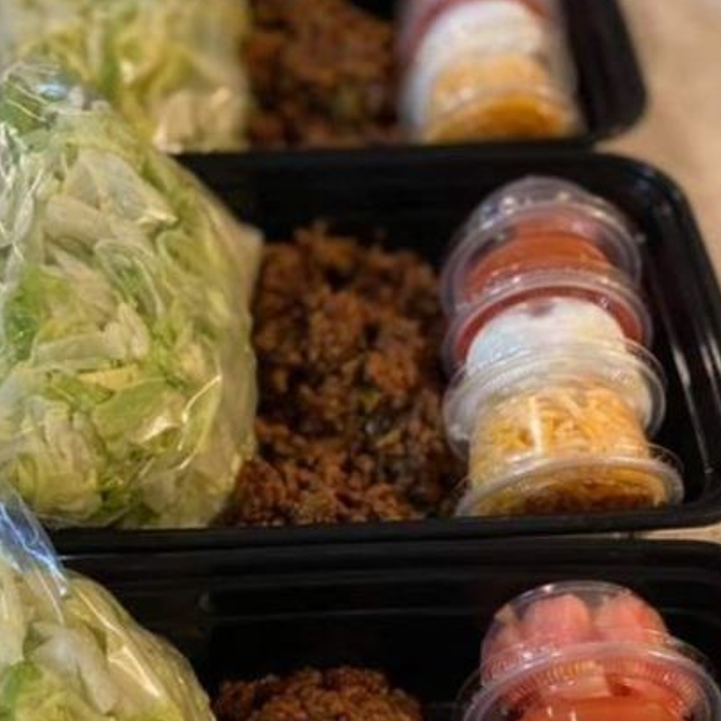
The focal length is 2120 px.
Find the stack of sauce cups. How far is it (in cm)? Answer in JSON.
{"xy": [551, 356], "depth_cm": 56.2}
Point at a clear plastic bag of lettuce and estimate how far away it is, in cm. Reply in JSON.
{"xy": [68, 312], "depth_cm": 52.6}
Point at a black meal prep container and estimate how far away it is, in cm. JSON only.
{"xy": [426, 227], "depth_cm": 66.3}
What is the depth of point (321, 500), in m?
0.558
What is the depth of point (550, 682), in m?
0.492
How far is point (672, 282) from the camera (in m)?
0.626
